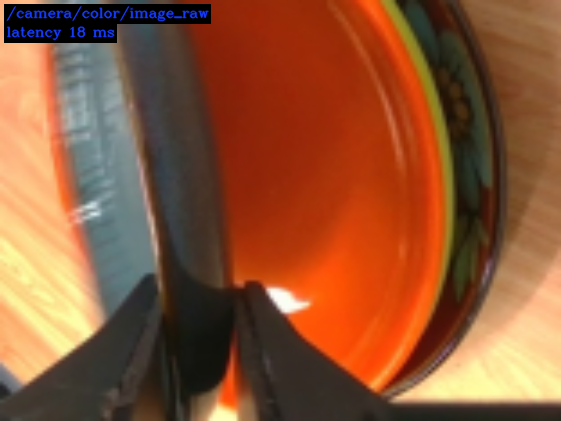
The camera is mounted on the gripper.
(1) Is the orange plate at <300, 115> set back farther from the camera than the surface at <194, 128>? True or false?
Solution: True.
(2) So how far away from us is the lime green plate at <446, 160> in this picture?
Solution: 15.0 centimetres.
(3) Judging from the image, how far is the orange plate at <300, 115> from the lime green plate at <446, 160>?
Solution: 3.7 centimetres.
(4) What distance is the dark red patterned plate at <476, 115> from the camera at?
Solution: 14.9 centimetres.
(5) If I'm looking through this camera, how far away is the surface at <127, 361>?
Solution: 9.4 centimetres.
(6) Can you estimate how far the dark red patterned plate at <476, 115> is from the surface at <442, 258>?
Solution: 3.1 centimetres.
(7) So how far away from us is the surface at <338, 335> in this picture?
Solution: 17.8 centimetres.
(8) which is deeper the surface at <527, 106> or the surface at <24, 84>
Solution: The surface at <24, 84>.
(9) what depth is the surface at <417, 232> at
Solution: 15.6 centimetres.
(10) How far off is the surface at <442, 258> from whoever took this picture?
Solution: 15.4 centimetres.
